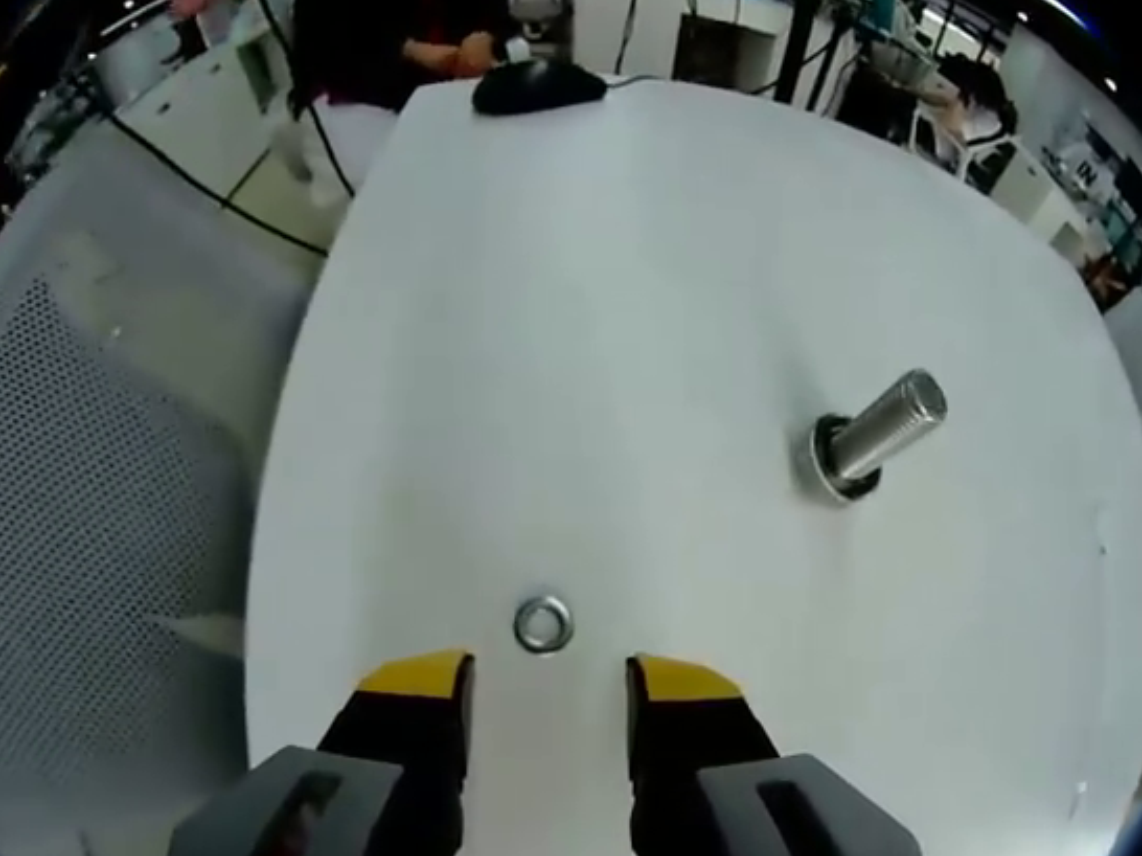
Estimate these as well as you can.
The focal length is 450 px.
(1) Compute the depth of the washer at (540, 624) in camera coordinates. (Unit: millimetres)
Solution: 134 mm
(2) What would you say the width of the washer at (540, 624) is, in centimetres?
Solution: 1.9 cm
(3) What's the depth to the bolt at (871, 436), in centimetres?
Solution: 10.9 cm
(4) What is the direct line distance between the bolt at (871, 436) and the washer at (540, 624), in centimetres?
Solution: 12.1 cm
